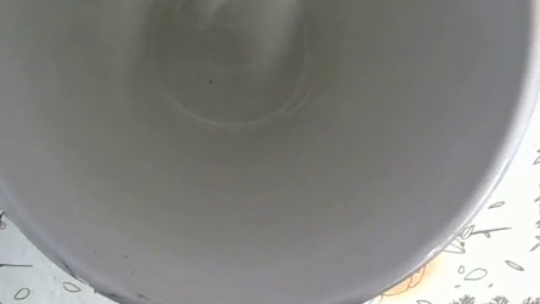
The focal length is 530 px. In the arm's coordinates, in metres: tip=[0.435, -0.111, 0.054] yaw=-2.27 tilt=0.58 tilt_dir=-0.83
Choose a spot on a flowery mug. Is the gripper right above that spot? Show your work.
Flowery mug: at (242, 150)
Spot straight below the gripper: (243, 289)
Gap right in the picture ≈ 0.000 m
Gap up in the picture ≈ 0.038 m
Picture right, in the arm's axes = (cos(yaw), sin(yaw)) = (cos(-2.27), sin(-2.27)) = (-0.644, -0.765)
Picture up, in the arm's axes = (-sin(yaw), cos(yaw)) = (0.765, -0.644)
Move = gap right · picture right + gap up · picture up = 0.000 · (-0.644, -0.765) + 0.038 · (0.765, -0.644) = (0.029, -0.024) m
New position = tip + move = (0.435, -0.111) + (0.029, -0.024) = (0.464, -0.135) m
Length of the move = √(0.029² + (-0.024)²) = 0.038 m
Lined up (within 0.02 m)? 0.038 ≥ 0.02, so no
